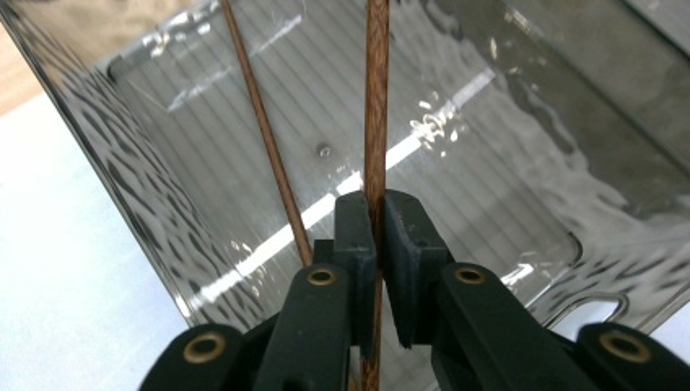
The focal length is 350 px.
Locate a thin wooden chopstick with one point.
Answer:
(375, 123)

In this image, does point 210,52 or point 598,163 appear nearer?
point 598,163

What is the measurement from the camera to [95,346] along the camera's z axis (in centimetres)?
17.5

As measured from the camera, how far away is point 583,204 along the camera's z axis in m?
0.161

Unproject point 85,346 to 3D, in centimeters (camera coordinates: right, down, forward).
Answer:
(-13.0, 7.5, 17.6)

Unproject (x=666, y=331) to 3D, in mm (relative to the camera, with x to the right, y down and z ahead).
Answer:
(157, 66, 171)

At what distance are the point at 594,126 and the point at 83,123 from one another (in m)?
0.192

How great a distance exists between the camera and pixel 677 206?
0.120m

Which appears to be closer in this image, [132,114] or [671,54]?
[671,54]

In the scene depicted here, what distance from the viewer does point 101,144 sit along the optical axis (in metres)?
0.136

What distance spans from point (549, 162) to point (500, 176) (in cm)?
3.0

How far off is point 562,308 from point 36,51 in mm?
245

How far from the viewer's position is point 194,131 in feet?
0.663

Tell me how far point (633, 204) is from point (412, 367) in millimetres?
117

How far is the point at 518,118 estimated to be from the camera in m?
0.161

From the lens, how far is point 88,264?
186 mm

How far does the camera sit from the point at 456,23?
0.155m

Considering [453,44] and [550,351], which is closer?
[550,351]
